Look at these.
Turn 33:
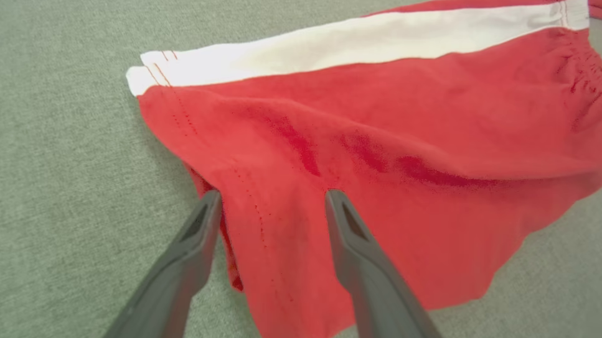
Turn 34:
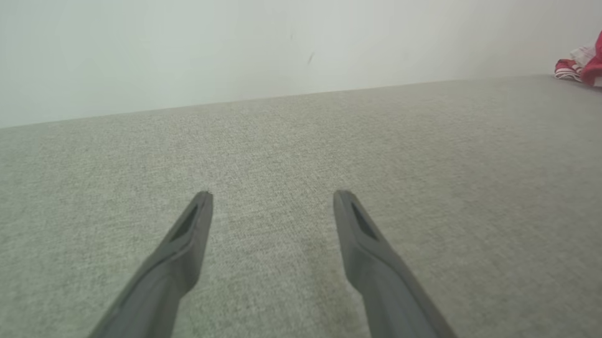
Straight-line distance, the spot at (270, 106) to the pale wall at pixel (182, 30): 224mm.
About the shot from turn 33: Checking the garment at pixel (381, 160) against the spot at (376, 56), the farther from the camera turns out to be the spot at (376, 56).
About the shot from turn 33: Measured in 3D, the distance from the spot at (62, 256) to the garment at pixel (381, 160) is 157mm.
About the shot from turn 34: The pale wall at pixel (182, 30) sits 396mm from the camera.
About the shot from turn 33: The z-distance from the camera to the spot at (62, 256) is 113mm.
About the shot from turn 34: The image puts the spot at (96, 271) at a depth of 107mm.
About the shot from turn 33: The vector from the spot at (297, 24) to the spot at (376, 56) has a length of 68mm.
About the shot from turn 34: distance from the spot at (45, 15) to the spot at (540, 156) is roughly 497mm
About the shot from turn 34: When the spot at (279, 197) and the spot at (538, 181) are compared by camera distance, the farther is the spot at (538, 181).
